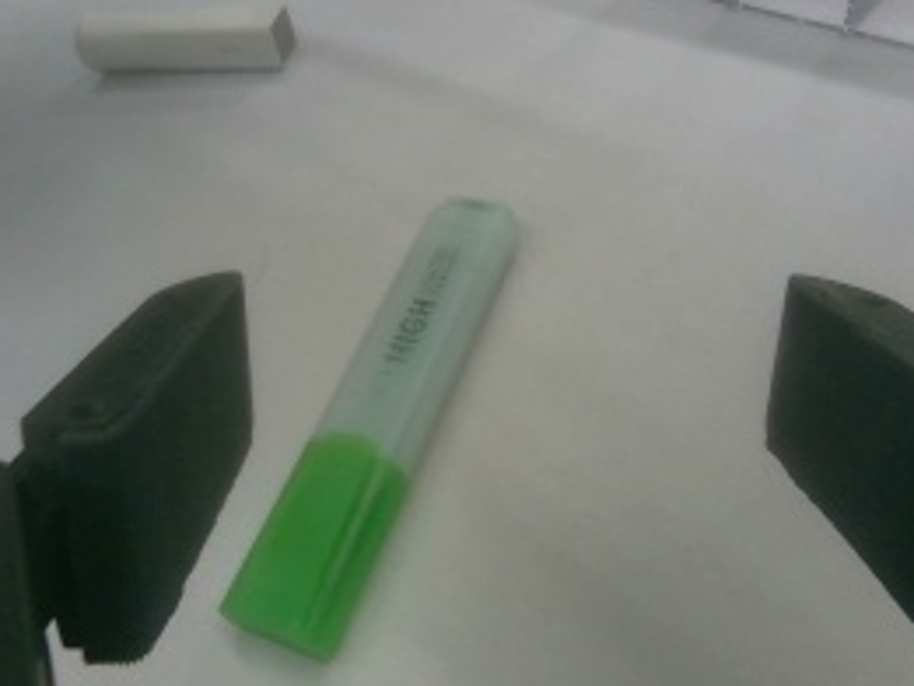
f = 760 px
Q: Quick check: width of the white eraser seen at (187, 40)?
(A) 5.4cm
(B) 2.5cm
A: B
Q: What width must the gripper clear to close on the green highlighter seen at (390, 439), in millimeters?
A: 24mm
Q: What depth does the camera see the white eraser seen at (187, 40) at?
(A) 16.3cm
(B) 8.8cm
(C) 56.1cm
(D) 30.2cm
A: D
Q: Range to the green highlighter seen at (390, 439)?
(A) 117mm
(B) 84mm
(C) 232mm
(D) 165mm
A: D
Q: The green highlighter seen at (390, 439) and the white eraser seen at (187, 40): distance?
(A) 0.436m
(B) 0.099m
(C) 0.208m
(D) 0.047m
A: C
